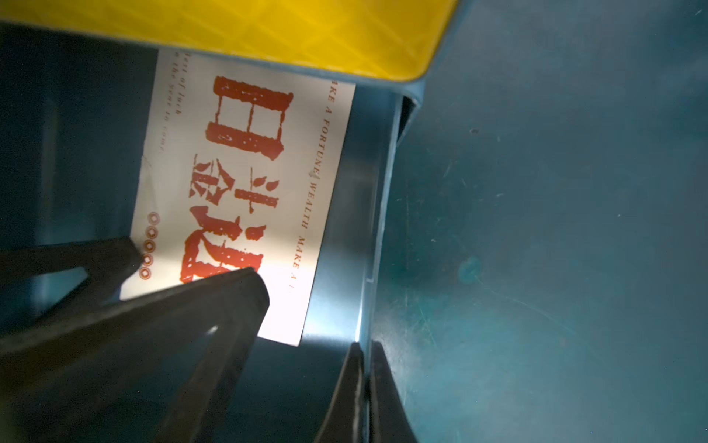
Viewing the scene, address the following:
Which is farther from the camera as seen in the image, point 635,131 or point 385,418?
point 635,131

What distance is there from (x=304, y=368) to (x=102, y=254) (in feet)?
0.386

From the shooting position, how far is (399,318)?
0.476ft

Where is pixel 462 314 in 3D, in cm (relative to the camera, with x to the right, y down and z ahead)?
(6.0, 5.2, 14.4)

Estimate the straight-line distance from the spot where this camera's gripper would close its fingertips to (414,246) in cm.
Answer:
6.7

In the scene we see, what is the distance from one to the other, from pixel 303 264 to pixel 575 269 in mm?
155

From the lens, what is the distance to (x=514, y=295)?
143 millimetres

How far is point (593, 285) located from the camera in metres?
0.142

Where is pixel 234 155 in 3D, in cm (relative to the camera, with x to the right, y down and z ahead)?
(-6.8, -3.1, 13.6)

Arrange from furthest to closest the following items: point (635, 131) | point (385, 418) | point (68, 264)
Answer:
point (635, 131) → point (68, 264) → point (385, 418)

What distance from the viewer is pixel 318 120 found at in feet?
0.436

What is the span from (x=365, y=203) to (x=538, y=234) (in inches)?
3.93

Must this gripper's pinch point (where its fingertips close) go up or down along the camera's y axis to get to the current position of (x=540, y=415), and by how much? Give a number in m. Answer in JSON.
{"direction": "down", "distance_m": 0.058}

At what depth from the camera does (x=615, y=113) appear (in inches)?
5.42

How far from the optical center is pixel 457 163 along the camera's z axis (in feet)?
0.460

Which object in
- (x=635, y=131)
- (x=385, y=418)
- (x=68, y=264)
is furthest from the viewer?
(x=635, y=131)

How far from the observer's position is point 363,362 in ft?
0.273

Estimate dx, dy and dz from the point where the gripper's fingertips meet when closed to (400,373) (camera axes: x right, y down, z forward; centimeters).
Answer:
(2.4, 3.5, 5.1)

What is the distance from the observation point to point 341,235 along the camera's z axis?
5.43 inches

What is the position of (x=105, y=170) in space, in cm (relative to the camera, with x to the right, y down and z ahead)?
(-14.2, -2.4, 13.8)

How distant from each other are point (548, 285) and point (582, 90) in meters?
0.103

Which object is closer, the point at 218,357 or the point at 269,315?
the point at 218,357

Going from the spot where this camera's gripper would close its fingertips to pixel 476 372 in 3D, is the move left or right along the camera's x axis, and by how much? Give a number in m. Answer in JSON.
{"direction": "right", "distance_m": 0.069}

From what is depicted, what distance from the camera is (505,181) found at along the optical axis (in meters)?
0.140

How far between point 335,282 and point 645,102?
0.641ft

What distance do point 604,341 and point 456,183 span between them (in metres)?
0.123
